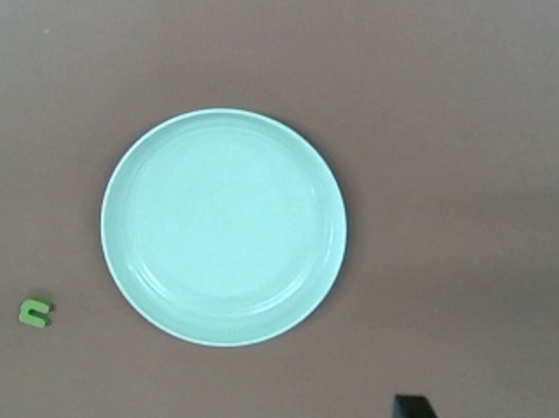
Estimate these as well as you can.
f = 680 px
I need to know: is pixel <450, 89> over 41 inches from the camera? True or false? false
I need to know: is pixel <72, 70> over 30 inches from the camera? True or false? false
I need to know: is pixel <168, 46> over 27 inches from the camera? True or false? false
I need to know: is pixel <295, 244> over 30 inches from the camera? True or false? false
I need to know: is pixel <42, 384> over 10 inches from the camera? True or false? true
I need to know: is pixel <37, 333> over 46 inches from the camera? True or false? false
